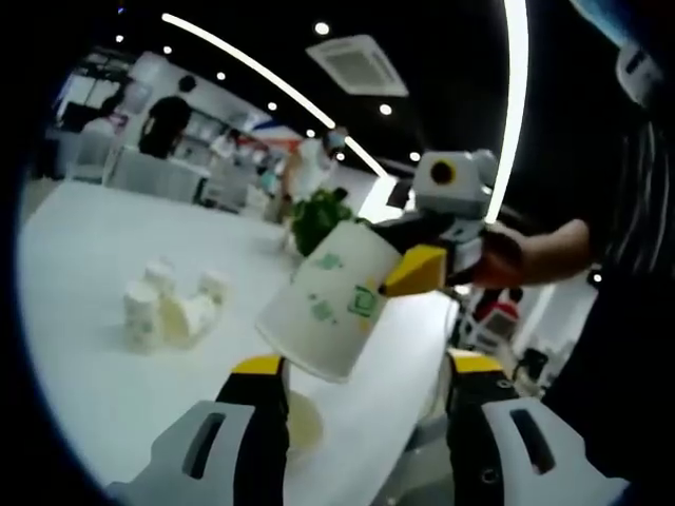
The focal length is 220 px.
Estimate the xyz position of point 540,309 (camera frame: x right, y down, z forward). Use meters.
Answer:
(3.718, 1.035, 3.476)

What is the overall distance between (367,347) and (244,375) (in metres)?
0.47

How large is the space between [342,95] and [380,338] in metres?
3.95

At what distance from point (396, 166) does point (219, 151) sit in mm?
3909

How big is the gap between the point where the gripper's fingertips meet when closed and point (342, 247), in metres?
0.06

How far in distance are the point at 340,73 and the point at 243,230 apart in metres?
2.28

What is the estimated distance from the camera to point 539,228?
3738mm

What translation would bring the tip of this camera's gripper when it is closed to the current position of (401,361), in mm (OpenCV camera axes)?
(102, 202, 389)

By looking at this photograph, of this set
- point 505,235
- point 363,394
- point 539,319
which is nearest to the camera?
point 505,235

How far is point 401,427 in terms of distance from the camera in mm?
289

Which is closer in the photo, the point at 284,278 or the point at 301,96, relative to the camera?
the point at 284,278

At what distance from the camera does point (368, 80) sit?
194.2 cm

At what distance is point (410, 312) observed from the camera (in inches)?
37.24

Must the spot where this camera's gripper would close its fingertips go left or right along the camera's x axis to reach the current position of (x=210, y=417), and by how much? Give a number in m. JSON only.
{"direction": "left", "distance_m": 0.049}

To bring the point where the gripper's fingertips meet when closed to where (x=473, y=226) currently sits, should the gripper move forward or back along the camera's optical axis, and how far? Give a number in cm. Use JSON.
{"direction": "forward", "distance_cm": 5.9}

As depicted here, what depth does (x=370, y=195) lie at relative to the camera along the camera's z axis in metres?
5.78

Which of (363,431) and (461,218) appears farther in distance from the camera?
(363,431)

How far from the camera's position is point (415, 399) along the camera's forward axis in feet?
1.25

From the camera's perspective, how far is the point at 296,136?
5110 millimetres

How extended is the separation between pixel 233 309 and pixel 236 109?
534.7 centimetres

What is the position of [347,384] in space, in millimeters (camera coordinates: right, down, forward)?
(-24, 220, 353)

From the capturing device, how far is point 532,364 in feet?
5.14

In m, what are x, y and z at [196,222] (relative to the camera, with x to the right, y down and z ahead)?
(-0.639, -0.142, 0.691)

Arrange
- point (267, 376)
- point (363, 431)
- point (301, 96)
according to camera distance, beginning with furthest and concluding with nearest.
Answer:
point (301, 96) > point (363, 431) > point (267, 376)

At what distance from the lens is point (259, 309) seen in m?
0.44

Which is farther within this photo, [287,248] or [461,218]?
[287,248]

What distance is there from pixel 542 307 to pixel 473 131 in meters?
3.67
